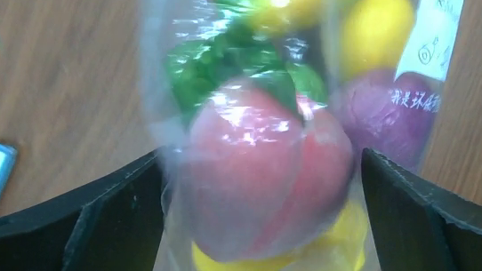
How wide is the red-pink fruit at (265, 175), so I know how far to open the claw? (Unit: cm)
I'd estimate 6.4 centimetres.
